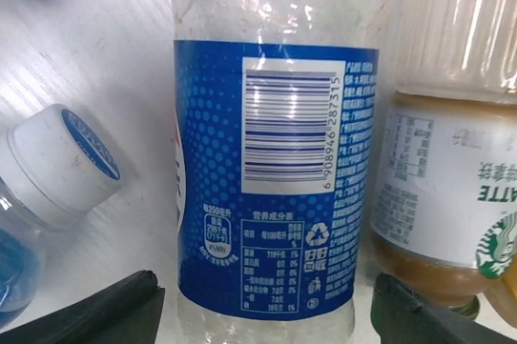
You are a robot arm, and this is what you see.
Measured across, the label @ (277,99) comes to 5.4 centimetres.
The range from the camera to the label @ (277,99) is 9.8 centimetres.
